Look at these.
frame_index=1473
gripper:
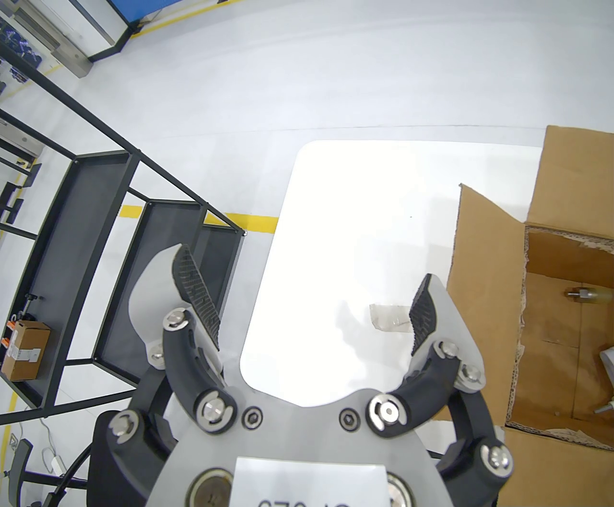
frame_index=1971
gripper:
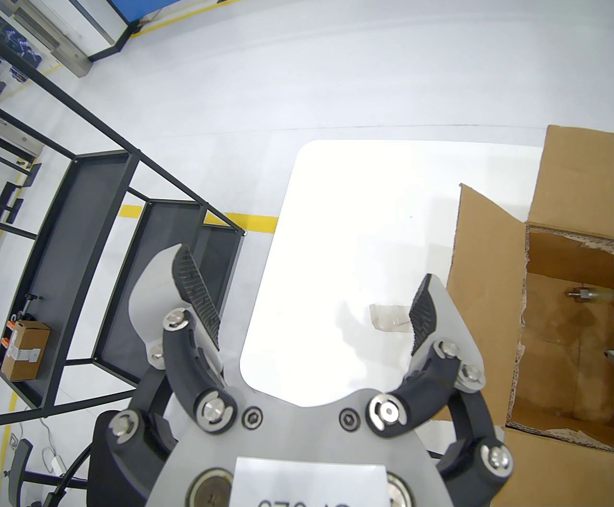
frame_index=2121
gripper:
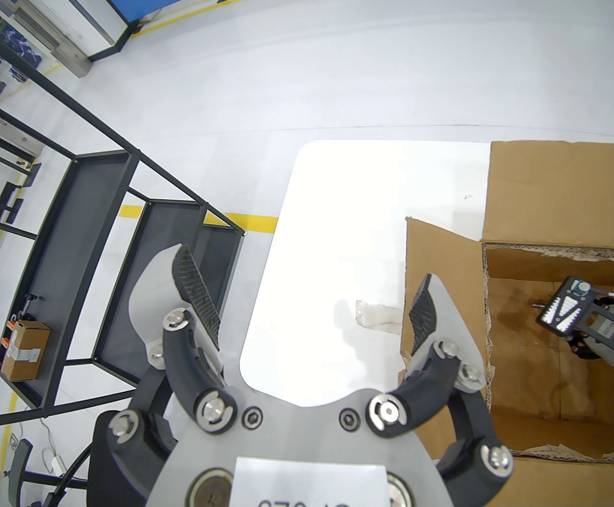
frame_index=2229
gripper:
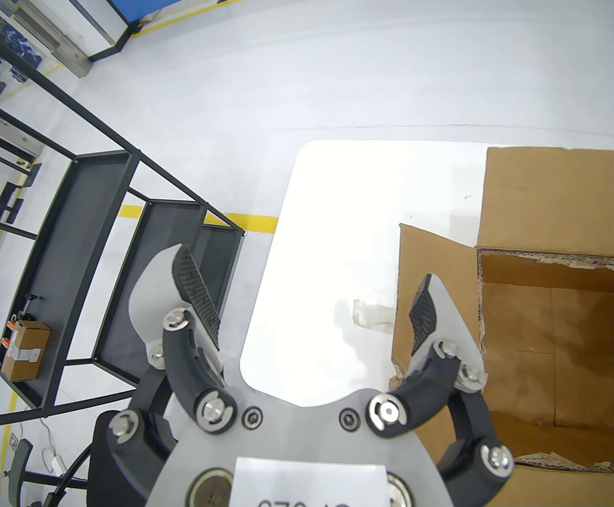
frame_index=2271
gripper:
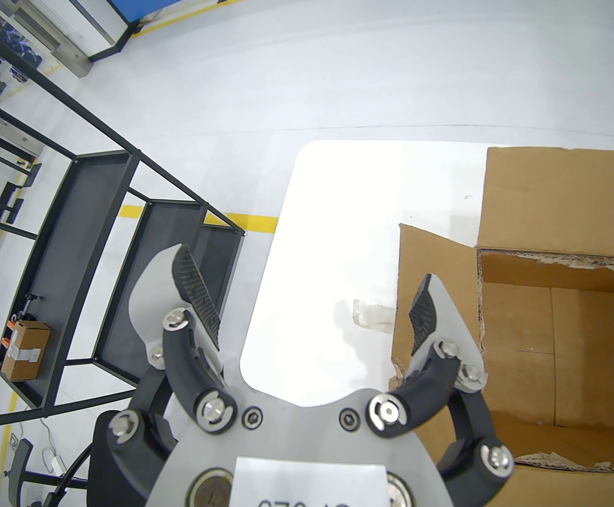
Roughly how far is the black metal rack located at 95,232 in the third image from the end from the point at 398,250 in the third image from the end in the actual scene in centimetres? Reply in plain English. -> Measured in 3D, the distance from the black metal rack located at 95,232 in the third image from the end to the point at 398,250 in the third image from the end is 81 cm.
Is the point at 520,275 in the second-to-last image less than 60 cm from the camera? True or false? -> True
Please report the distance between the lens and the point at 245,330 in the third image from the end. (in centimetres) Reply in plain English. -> The estimated depth of the point at 245,330 in the third image from the end from the camera is 113 cm.
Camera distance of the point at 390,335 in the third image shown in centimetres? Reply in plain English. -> The camera sees the point at 390,335 in the third image shown at a depth of 42 cm.
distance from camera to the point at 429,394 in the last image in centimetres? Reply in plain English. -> The camera sees the point at 429,394 in the last image at a depth of 7 cm.
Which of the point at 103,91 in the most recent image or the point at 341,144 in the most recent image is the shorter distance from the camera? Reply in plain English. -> Of the point at 103,91 in the most recent image and the point at 341,144 in the most recent image, the one in front from the camera's view is the point at 341,144 in the most recent image.
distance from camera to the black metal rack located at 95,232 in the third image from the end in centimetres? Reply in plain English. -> The black metal rack located at 95,232 in the third image from the end appears at a camera distance of 64 cm.
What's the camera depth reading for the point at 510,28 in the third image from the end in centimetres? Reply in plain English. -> The camera depth at the point at 510,28 in the third image from the end is 119 cm.
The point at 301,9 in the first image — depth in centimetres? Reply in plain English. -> Relative to the camera, the point at 301,9 in the first image sits at a depth of 177 cm.
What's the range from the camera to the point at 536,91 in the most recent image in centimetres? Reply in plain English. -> Seen from the camera, the point at 536,91 in the most recent image lies at a depth of 105 cm.
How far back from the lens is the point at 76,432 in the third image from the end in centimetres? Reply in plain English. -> The estimated depth of the point at 76,432 in the third image from the end from the camera is 124 cm.
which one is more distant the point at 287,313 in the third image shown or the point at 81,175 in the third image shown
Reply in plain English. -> When the point at 287,313 in the third image shown and the point at 81,175 in the third image shown are compared by camera distance, the farther is the point at 81,175 in the third image shown.
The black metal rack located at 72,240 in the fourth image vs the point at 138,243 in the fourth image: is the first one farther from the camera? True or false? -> False
